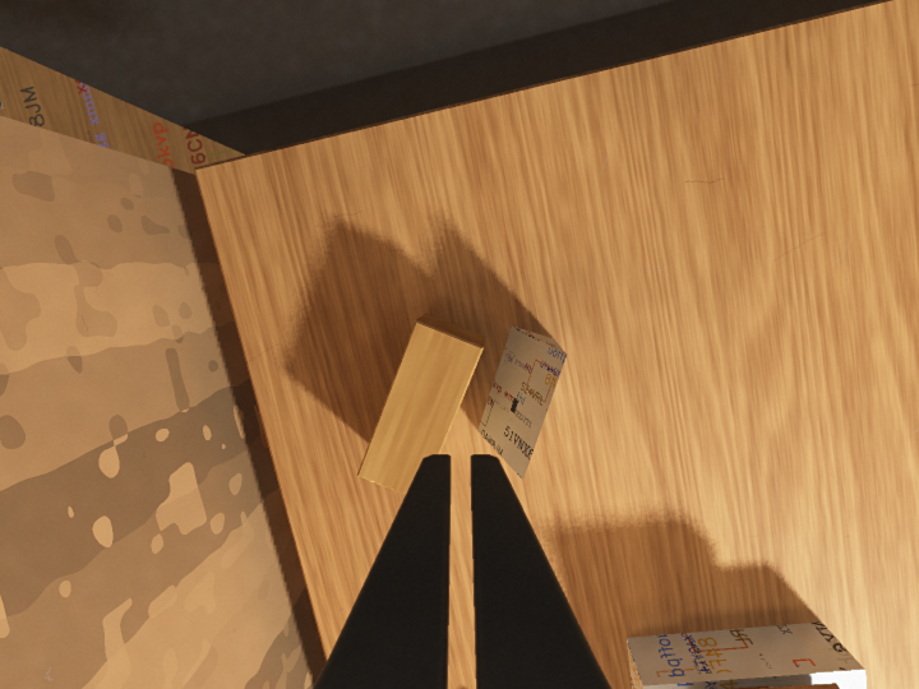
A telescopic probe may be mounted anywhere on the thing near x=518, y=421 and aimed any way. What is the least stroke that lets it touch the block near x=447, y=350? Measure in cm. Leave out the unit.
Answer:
1.1
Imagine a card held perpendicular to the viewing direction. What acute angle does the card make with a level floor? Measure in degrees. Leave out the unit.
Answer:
10
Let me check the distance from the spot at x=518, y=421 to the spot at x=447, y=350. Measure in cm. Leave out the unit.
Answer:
4.7
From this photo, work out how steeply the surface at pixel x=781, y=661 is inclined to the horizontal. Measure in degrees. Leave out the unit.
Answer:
90
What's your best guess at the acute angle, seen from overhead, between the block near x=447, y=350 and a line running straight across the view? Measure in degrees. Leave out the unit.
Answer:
69
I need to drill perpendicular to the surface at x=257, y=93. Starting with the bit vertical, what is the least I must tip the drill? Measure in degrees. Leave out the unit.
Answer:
90
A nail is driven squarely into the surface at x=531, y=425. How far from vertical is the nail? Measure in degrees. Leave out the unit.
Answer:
64
